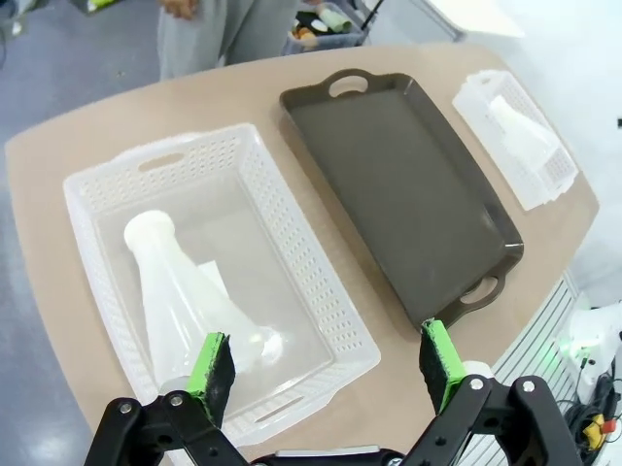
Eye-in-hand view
* **pixel (x=473, y=345) depth (from camera):** 0.448m
* **pixel (x=388, y=153) distance from pixel (x=295, y=113):** 0.152m
* **measured depth of pixel (x=520, y=237):** 0.516m
* **viewer distance to pixel (x=436, y=142):** 0.568m
* **pixel (x=473, y=345) to pixel (x=520, y=237) straight line:** 0.205m
* **pixel (x=514, y=285) camera distance:** 0.516m
